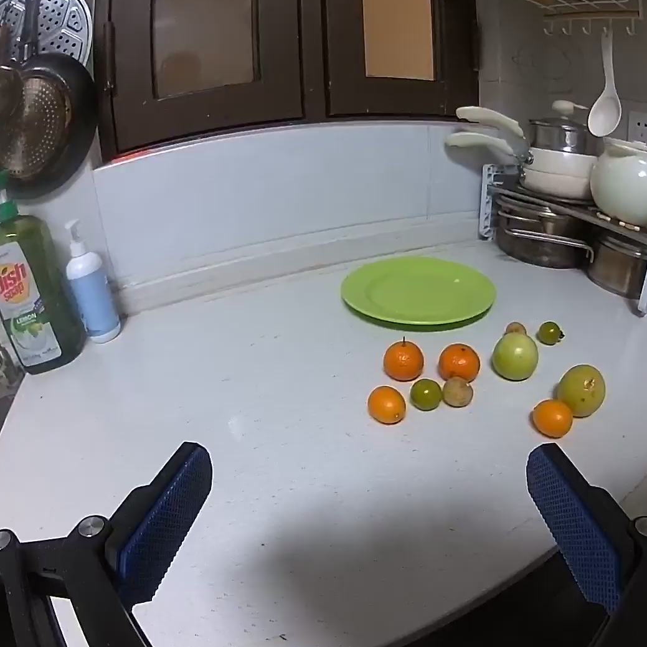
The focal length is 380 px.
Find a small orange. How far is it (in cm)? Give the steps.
Position in the image: (385, 404)
Edge pixels: (386, 385), (386, 423)
Apparent size = 423 - 385 = 38 px
Physical size: about 3.3 cm
Depth = focal length * physical size / apparent size = 380 * 3.3 / 38 = 33.0 cm
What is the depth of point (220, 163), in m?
0.518
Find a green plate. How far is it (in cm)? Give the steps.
Position in the image: (423, 292)
Edge pixels: (341, 290), (494, 290)
Apparent size = 494 - 341 = 153 px
Physical size: about 21.8 cm
Depth = focal length * physical size / apparent size = 380 * 21.8 / 153 = 54.1 cm
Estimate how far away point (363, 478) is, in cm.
28.7
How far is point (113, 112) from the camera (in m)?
0.444
